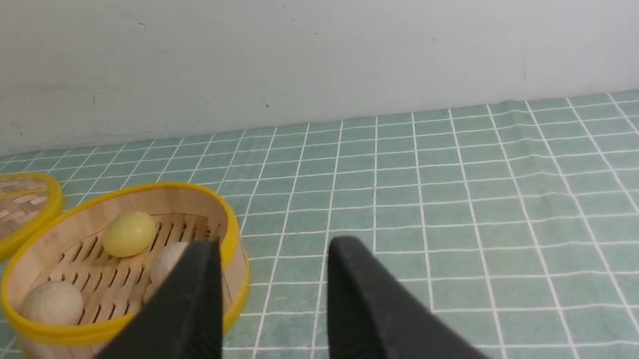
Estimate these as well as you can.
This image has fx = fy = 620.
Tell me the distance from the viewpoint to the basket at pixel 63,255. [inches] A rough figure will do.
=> approximately 26 inches
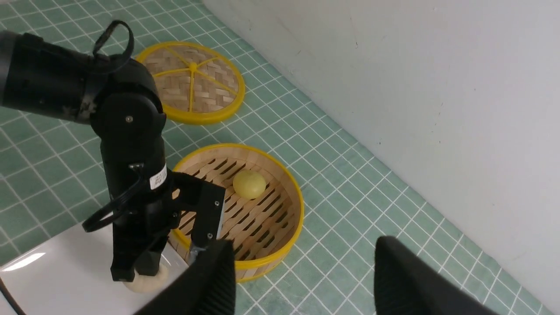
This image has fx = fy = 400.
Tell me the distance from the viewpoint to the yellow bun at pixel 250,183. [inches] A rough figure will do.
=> approximately 26 inches
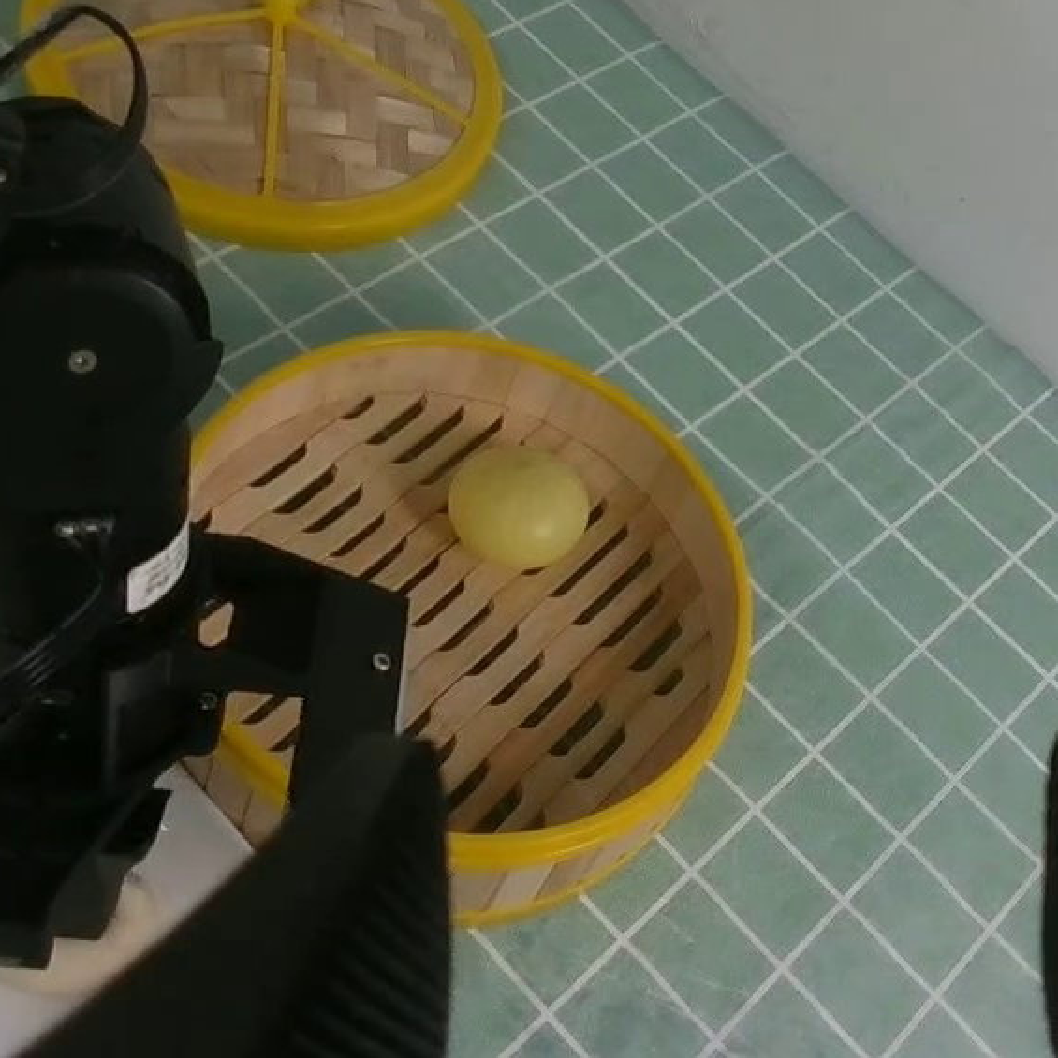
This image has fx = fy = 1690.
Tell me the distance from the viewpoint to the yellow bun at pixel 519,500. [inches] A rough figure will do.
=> approximately 26 inches
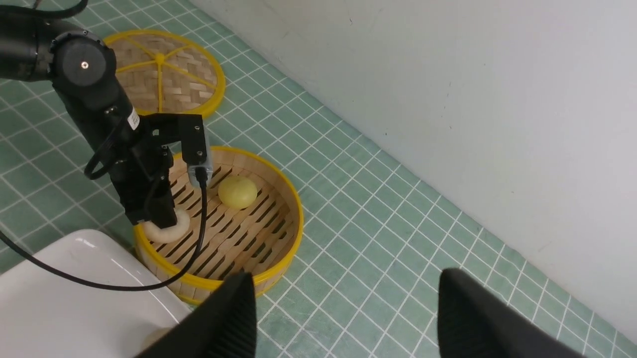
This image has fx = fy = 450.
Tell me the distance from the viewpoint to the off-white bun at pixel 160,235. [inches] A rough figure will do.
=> approximately 22 inches
